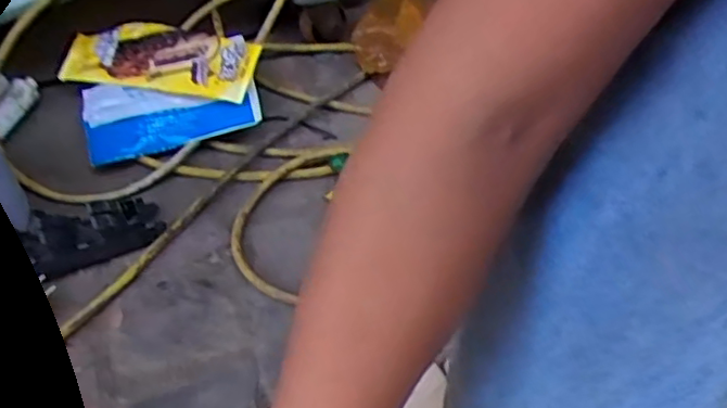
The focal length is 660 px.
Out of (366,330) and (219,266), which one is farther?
(219,266)

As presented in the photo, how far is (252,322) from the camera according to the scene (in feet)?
1.859

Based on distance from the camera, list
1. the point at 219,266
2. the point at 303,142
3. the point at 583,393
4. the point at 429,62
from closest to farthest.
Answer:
the point at 429,62 < the point at 583,393 < the point at 219,266 < the point at 303,142

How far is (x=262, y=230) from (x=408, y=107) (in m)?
0.407

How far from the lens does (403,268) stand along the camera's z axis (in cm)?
25.5

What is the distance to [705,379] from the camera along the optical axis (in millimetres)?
270

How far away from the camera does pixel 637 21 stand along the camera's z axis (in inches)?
8.71

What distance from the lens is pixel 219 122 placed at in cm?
67.3

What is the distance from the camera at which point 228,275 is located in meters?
0.594

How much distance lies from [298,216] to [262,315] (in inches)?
4.29

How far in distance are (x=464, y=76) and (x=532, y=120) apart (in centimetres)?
3.4

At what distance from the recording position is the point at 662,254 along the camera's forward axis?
9.81 inches

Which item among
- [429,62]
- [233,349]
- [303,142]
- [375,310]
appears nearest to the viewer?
[429,62]

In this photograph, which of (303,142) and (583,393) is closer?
(583,393)

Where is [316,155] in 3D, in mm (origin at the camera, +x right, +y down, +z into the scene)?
(-47, -48, 667)

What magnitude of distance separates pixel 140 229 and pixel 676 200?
0.472 meters

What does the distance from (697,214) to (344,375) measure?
5.67 inches

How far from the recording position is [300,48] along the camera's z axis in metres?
0.784

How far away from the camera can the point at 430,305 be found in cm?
26.1

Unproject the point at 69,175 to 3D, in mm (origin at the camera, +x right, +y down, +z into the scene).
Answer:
(-290, -28, 658)

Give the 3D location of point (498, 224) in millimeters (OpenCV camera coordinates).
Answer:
(54, 8, 266)

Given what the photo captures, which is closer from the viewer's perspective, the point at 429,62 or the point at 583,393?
the point at 429,62

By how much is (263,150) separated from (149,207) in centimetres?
12.7
